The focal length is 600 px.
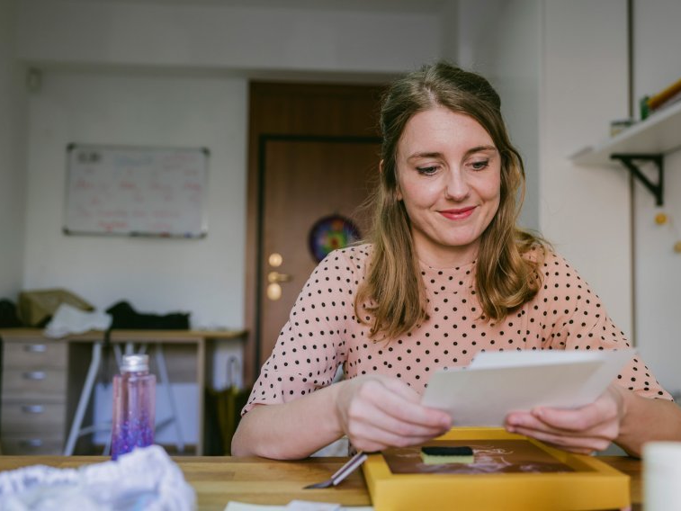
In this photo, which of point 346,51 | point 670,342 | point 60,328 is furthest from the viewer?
point 346,51

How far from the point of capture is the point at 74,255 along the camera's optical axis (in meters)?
3.99

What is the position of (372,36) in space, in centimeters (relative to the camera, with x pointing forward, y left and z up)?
(383, -21, 140)

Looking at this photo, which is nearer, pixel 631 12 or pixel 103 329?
pixel 631 12

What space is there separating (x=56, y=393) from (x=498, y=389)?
321cm

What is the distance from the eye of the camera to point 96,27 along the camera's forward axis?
12.2 ft

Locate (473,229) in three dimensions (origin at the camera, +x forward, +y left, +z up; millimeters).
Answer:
(1113, -248, 48)

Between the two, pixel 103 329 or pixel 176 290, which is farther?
pixel 176 290

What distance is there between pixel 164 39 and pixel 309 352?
10.7 ft

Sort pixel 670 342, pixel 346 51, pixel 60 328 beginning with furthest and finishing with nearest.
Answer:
pixel 346 51
pixel 60 328
pixel 670 342

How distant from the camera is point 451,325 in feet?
3.77

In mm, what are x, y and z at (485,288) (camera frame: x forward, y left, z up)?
(1147, -278, -63)

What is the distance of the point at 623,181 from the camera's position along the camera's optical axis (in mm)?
2205

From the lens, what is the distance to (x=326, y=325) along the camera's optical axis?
1106 millimetres

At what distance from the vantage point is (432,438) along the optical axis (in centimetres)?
69

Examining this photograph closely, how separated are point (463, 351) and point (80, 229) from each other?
3.47 meters

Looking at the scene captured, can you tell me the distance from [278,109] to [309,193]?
2.02 feet

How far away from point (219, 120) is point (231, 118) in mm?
86

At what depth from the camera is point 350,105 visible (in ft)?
13.6

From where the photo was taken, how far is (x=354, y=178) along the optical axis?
412 cm

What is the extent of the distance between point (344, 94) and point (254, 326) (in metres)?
1.70

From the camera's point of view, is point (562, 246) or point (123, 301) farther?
point (123, 301)

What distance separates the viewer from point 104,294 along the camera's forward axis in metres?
3.98
